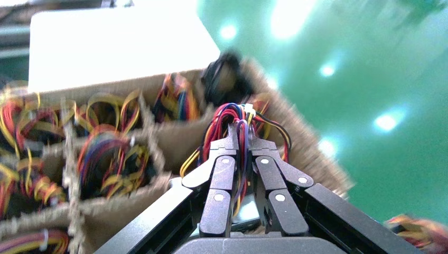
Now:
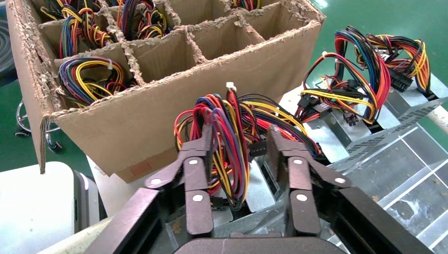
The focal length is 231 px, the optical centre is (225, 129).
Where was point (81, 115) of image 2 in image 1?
out of view
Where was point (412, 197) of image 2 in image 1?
out of view
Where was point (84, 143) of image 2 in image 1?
out of view
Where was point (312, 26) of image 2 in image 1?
hidden
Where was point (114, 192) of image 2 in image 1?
out of view
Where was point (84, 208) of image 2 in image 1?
out of view
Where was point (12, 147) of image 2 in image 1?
out of view
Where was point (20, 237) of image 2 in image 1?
out of view
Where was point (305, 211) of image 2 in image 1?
on the gripper
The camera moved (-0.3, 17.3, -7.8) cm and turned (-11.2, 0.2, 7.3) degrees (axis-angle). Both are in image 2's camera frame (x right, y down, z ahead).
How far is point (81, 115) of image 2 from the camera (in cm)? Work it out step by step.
Same point in image 1: out of view, so can't triangulate
Estimated depth ≈ 24.5 cm
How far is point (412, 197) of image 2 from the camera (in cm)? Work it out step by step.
Same point in image 1: out of view, so can't triangulate
Estimated depth ≈ 41.8 cm
